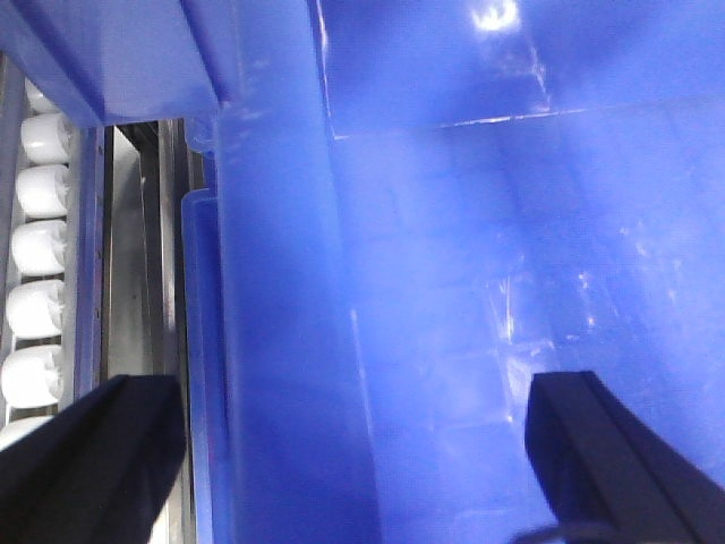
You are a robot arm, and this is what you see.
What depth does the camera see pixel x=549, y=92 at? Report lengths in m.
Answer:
~0.302 m
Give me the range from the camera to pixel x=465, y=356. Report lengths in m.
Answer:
~0.267 m
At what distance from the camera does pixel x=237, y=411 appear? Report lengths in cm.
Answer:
~11.6 cm
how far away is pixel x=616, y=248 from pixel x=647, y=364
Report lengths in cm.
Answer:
~5.9 cm
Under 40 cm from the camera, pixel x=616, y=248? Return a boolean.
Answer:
true
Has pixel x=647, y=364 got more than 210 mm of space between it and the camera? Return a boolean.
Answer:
true
